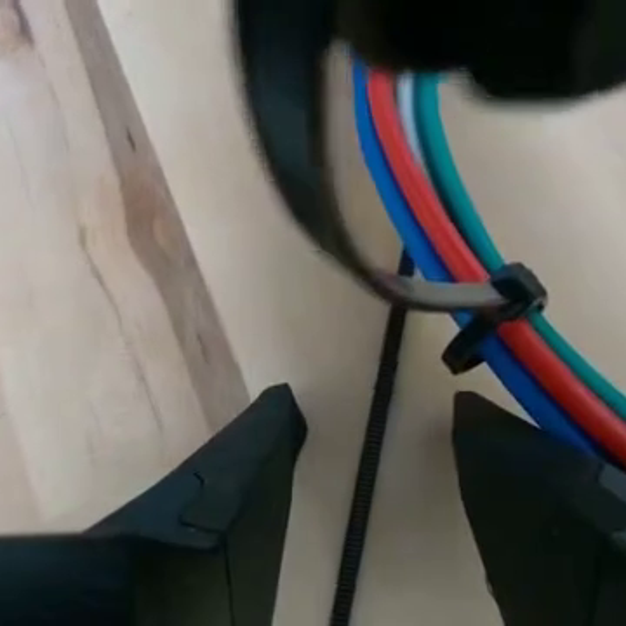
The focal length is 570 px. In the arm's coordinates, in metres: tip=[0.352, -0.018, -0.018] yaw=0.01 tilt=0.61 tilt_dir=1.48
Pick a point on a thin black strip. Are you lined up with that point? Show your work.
Thin black strip: pixel (369, 470)
Where the gripper would land if lowered vertically: (376, 416)
Gap right in the picture ≈ -0.002 m
Gap up in the picture ≈ -0.010 m
Picture right, in the arm's axes = (cos(yaw), sin(yaw)) = (cos(0.01), sin(0.01)) = (1.000, 0.010)
Picture up, in the arm's axes = (-sin(yaw), cos(yaw)) = (-0.010, 1.000)
Move = gap right · picture right + gap up · picture up = -0.002 · (1.000, 0.010) + (-0.010) · (-0.010, 1.000) = (-0.002, -0.010) m
New position = tip + move = (0.352, -0.018) + (-0.002, -0.010) = (0.350, -0.028) m
Length of the move = √((-0.002)² + (-0.010)²) = 0.010 m
Lined up (within 0.02 m)? 0.010 < 0.02, so yes
